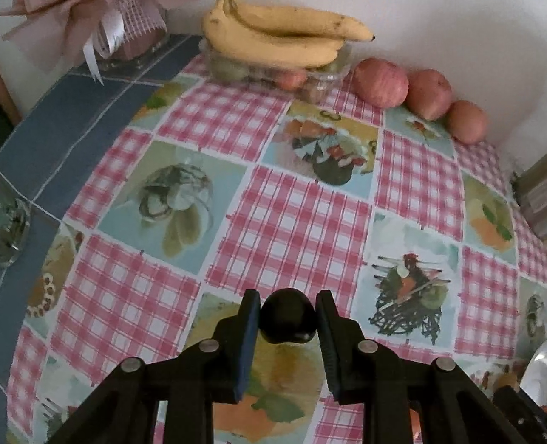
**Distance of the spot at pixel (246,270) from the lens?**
Depth: 0.211 m.

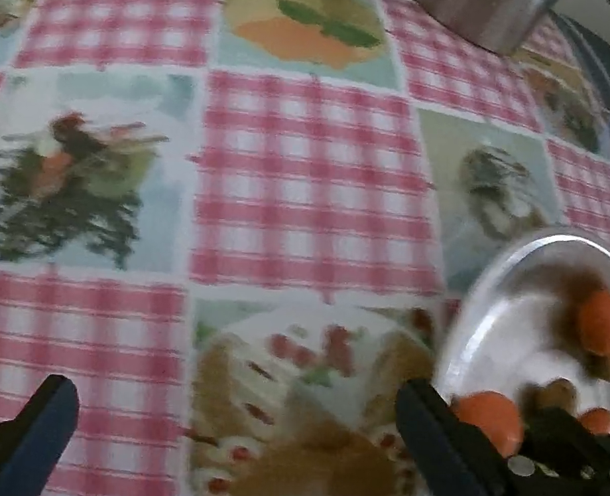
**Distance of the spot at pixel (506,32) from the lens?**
Depth: 0.274 m.

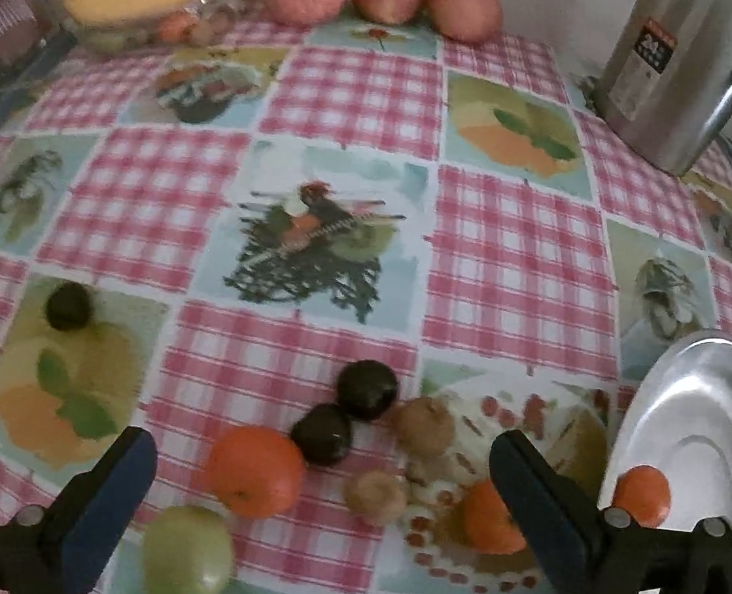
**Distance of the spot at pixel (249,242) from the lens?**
Depth: 0.215 m.

